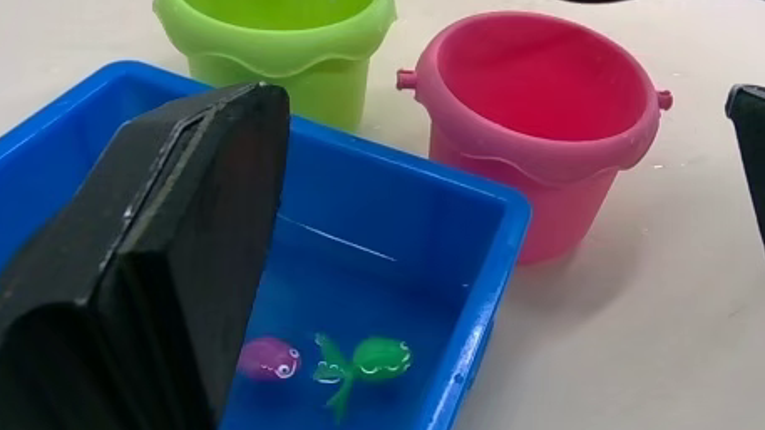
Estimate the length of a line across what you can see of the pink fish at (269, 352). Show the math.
True size ≈ 1.6 cm
Opposite edges: (269, 337), (269, 380)
Apparent size = 380 − 337 = 43 px
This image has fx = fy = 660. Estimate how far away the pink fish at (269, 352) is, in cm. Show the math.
Depth = focal length × true size ÷ apparent size = 660 × 1.6 ÷ 43 = 24.6 cm
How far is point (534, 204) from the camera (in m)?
0.287
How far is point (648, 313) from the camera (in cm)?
32.1
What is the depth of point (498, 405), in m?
0.265
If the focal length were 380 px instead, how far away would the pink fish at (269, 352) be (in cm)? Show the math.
Depth = focal length × true size ÷ apparent size = 380 × 1.6 ÷ 43 = 14.1 cm
